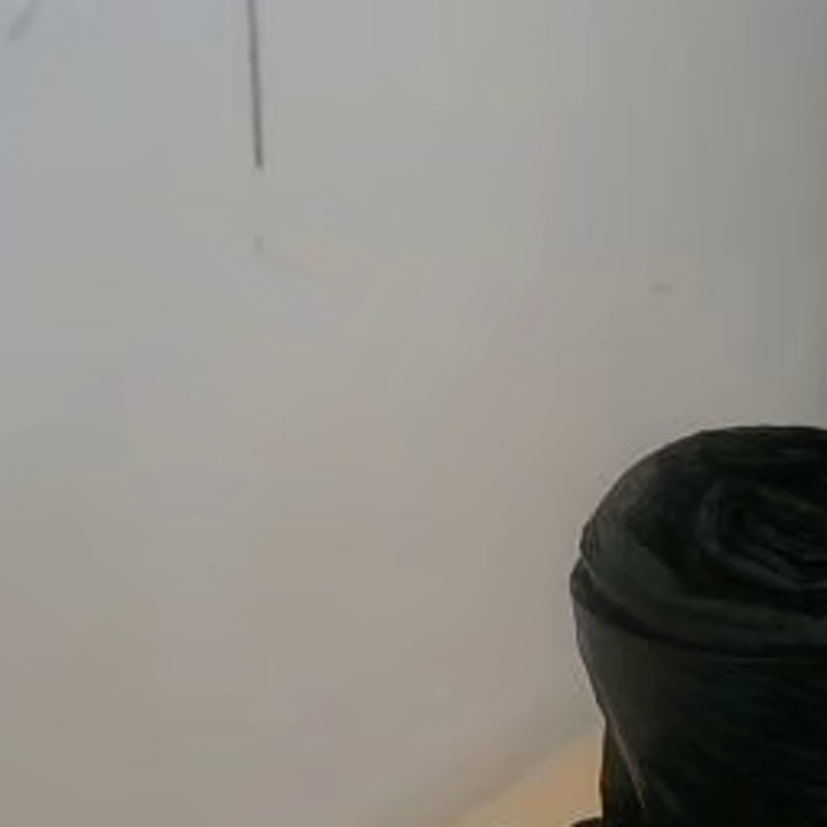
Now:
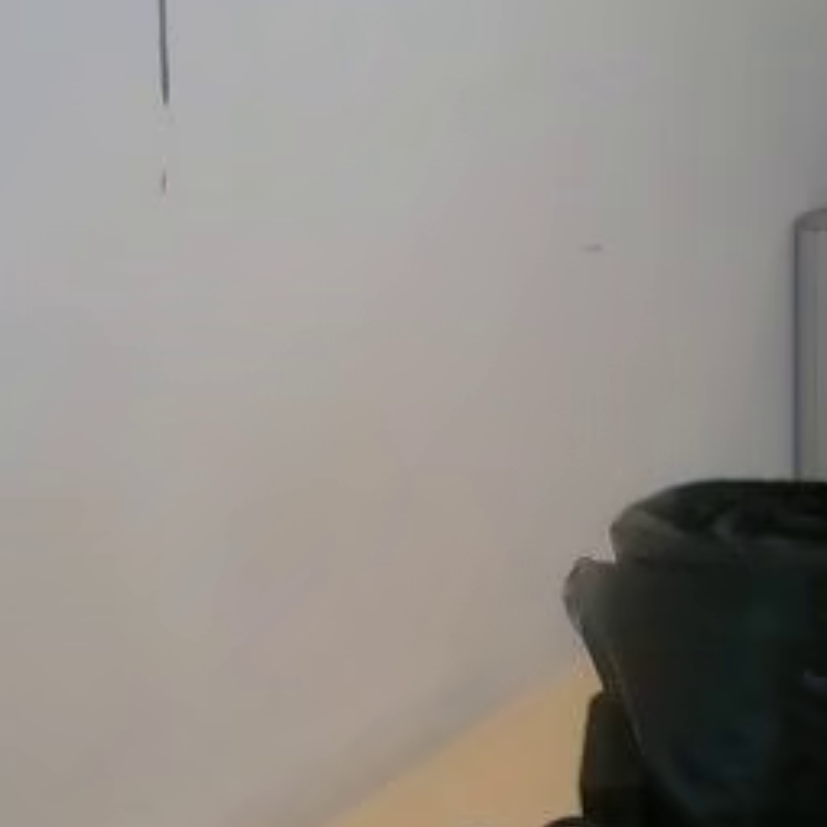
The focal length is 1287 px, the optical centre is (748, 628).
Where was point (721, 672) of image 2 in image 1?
moved
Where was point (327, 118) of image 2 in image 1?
[410, 179]
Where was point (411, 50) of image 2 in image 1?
[487, 110]
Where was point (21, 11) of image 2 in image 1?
[136, 96]
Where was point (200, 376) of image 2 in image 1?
[296, 425]
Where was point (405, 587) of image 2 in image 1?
[486, 619]
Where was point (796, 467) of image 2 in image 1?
out of view
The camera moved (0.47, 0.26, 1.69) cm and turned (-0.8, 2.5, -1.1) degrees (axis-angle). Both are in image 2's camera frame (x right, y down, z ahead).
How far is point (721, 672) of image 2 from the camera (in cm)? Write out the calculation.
In image 1: it moved, so can't triangulate
Estimated depth: about 15.6 cm
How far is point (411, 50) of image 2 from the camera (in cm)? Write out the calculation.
In image 1: (487, 110)
Lens distortion: small
With the camera's turn undone = (487, 110) rotated by (0.8, -2.5, 1.1) degrees = (437, 78)
Shift in y = 78 - 50 = 28 px
Pixels from centre = 78 - 628 = -550 px
Depth = (focal length * move down - pixels from centre * move ahead) / shift = (1287 * 0.26 - (-550) * 1.69) / 28 = (334.62 - (-929.5)) / 28 = 1264.12 / 28 = 45.1 cm
